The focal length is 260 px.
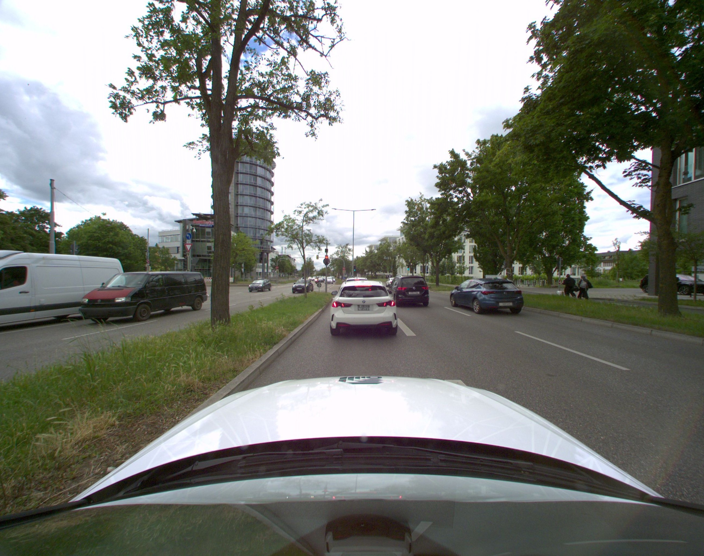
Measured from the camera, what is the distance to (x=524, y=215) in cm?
1865

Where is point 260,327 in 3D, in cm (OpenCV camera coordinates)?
(-246, 127, 670)

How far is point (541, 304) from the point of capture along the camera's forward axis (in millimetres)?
11676

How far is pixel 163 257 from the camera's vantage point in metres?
49.1

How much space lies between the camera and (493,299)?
985 cm

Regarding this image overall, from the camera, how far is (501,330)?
734 centimetres

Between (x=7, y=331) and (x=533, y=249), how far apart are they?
39527mm

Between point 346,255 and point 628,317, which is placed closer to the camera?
point 628,317

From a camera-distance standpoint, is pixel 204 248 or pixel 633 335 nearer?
pixel 633 335

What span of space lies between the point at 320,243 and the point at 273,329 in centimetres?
1131

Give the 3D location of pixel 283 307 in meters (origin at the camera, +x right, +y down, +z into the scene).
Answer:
(-3.12, 1.29, 11.24)

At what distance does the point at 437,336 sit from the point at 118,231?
64.5 meters

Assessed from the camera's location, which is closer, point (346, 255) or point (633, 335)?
point (633, 335)

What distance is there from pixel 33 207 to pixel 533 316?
92.4 meters

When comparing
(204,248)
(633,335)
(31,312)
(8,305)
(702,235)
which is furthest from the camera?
(204,248)

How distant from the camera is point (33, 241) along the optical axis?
54733mm

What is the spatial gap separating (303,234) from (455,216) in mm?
11695

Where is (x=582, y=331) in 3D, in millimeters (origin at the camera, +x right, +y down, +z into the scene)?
(6159, 1473, 7200)

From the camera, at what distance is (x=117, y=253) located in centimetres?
4832

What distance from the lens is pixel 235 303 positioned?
1613 cm

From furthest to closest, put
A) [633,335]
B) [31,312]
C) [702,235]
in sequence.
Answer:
[702,235]
[31,312]
[633,335]

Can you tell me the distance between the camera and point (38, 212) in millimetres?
58040

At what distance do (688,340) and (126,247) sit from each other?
67330 mm
